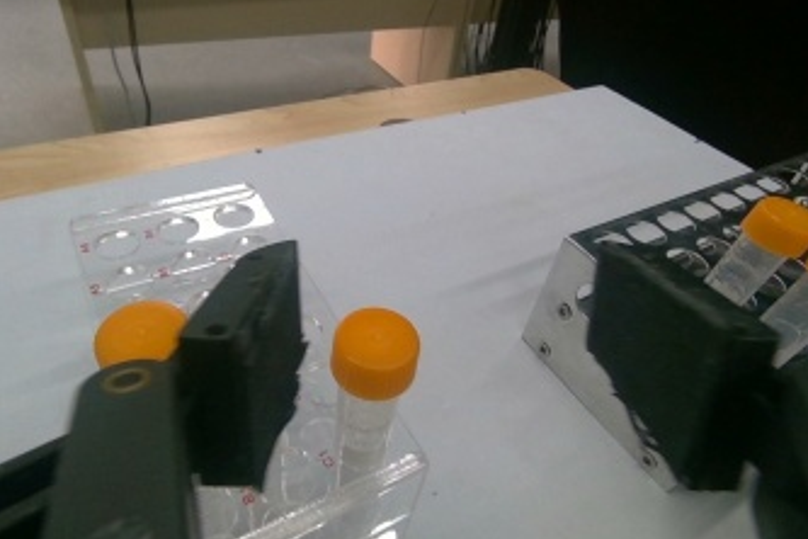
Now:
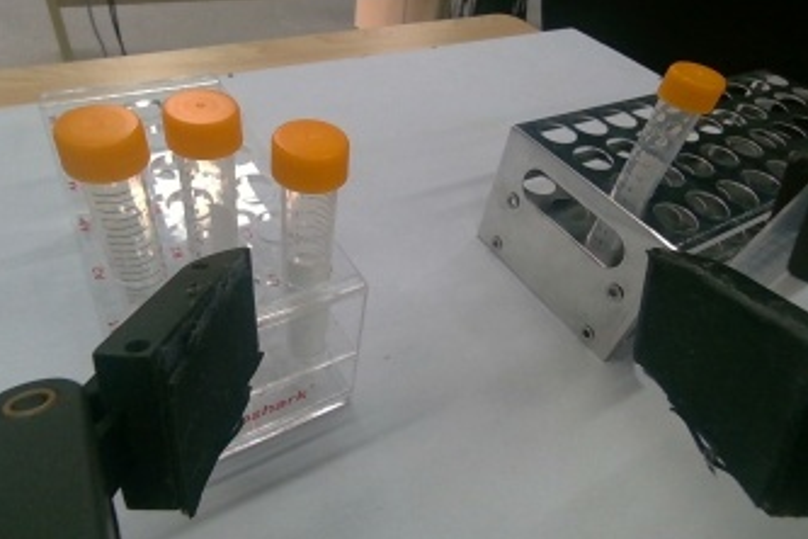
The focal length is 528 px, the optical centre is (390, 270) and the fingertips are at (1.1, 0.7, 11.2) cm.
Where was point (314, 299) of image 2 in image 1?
[370, 486]
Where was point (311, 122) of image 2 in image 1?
[376, 312]
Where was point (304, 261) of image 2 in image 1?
[360, 447]
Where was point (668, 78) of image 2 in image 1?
[756, 215]
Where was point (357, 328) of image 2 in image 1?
[412, 497]
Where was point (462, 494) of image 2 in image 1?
out of view
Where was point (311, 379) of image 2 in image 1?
out of view
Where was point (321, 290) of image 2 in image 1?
[376, 474]
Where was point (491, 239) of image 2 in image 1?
[538, 344]
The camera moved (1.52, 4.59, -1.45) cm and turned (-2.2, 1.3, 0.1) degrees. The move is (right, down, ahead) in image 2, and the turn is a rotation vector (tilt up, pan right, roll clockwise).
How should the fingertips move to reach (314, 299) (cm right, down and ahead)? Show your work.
Match in image 1: (370, 486)
Lens distortion: small
With the camera's turn undone = (370, 486) rotated by (2.2, -1.3, -0.1) degrees = (359, 463)
Parallax in y = 463 - 299 = 164 px
Pixels from centre = 463 - 270 = 193 px
Depth = (focal length × move down - pixels from centre × move ahead) / parallax = (528 × 4.59 - 193 × (-1.45)) / 164 = (2423.52 - (-279.85)) / 164 = 2703.37 / 164 = 16.5 cm
Right of the camera = (x - centre x) × depth / focal length = (314 - 390) × 16.5 / 528 = -2.4 cm
Down from the camera = (y - centre y) × depth / focal length = (299 - 270) × 16.5 / 528 = 0.9 cm
From the fingertips = (right, down, depth) - fingertips = (-2.4, 0.9, 16.5) - (1.1, 0.7, 11.2) = (-3.5, 0.2, 5.3) cm
If I closed now, would that point be between the fingertips? no
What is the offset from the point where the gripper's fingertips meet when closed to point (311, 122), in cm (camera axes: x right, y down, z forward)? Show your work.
Match in image 1: (376, 312)
Lens distortion: small
With the camera's turn undone = (376, 312) rotated by (2.2, -1.3, -0.1) degrees = (364, 292)
Parallax in y = 292 - 122 = 170 px
Pixels from centre = 292 - 270 = 22 px
Depth = (focal length × move down - pixels from centre × move ahead) / parallax = (528 × 4.59 - 22 × (-1.45)) / 170 = (2423.52 - (-31.9)) / 170 = 2455.42 / 170 = 14.4 cm
Right of the camera = (x - centre x) × depth / focal length = (311 - 390) × 14.4 / 528 = -2.2 cm
Down from the camera = (y - centre y) × depth / focal length = (122 - 270) × 14.4 / 528 = -4.0 cm
From the fingertips = (right, down, depth) - fingertips = (-2.2, -4.0, 14.4) - (1.1, 0.7, 11.2) = (-3.3, -4.7, 3.2) cm
If I closed now, would that point be between the fingertips? no
